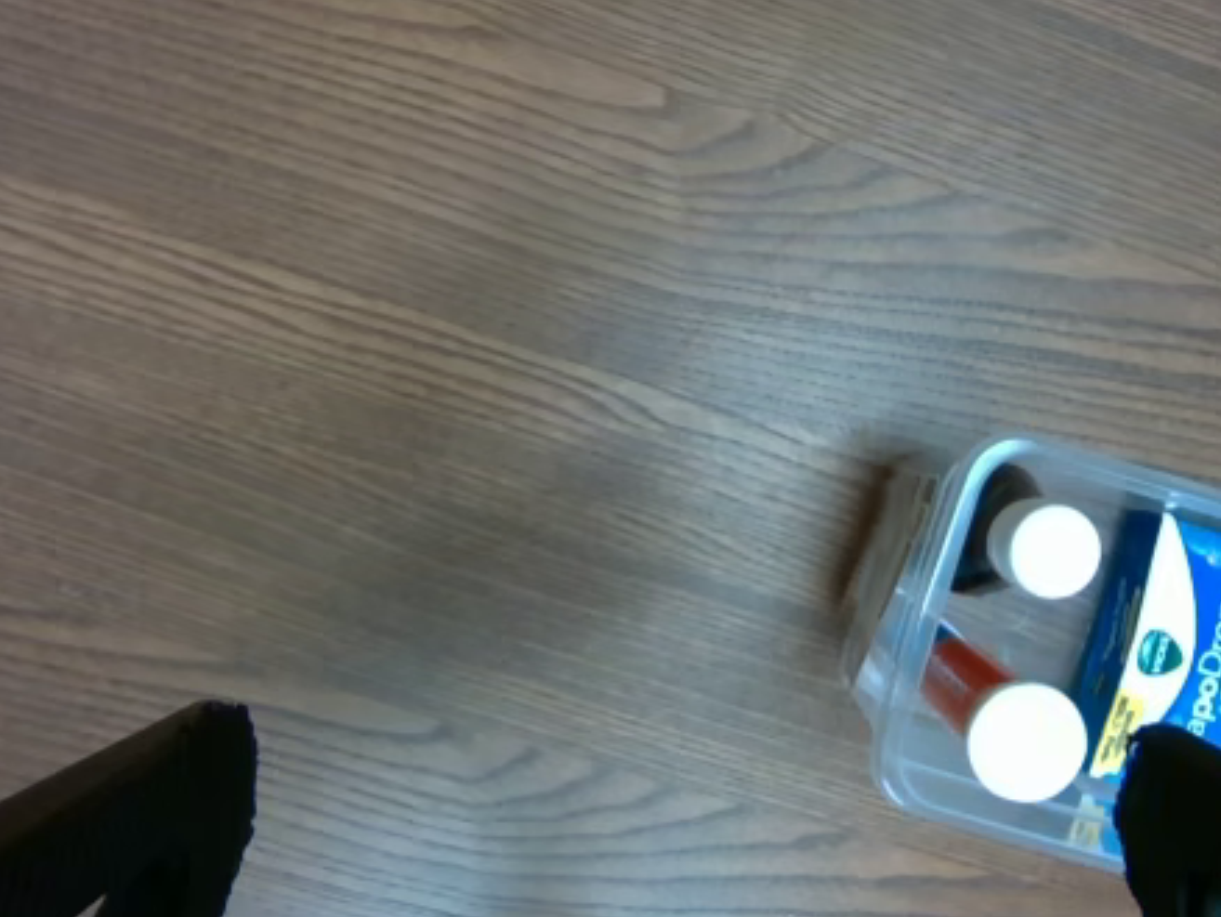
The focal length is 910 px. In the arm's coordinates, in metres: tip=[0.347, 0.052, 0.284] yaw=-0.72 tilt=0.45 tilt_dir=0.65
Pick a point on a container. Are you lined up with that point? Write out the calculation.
Container: at (1030, 631)
Spot straight below the gripper: (615, 503)
Offset right in the image ≈ 0.183 m
Offset up in the image ≈ -0.057 m
Image right, in the arm's axes = (cos(yaw), sin(yaw)) = (cos(-0.72), sin(-0.72)) = (0.752, -0.659)
Image up, in the arm's axes = (-sin(yaw), cos(yaw)) = (0.659, 0.752)
Move = offset right * image right + offset up * image up = 0.183 * (0.752, -0.659) + (-0.057) * (0.659, 0.752) = (0.100, -0.163) m
Goal = tip + move = (0.347, 0.052) + (0.100, -0.163) = (0.447, -0.111) m
Length of the move = sqrt(0.100^2 + (-0.163)^2) = 0.191 m
Lined up (within 0.02 m)? 0.191 >= 0.02, so no
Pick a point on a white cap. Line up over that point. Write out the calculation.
White cap: at (1024, 737)
Spot straight below the gripper: (615, 503)
Offset right in the image ≈ 0.113 m
Offset up in the image ≈ -0.055 m
Image right, in the arm's axes = (cos(yaw), sin(yaw)) = (cos(-0.72), sin(-0.72)) = (0.752, -0.659)
Image up, in the arm's axes = (-sin(yaw), cos(yaw)) = (0.659, 0.752)
Move = offset right * image right + offset up * image up = 0.113 * (0.752, -0.659) + (-0.055) * (0.659, 0.752) = (0.049, -0.116) m
Goal = tip + move = (0.347, 0.052) + (0.049, -0.116) = (0.396, -0.064) m
Length of the move = sqrt(0.049^2 + (-0.116)^2) = 0.126 m
Already lined up (within 0.02 m)? 0.126 >= 0.02, so no
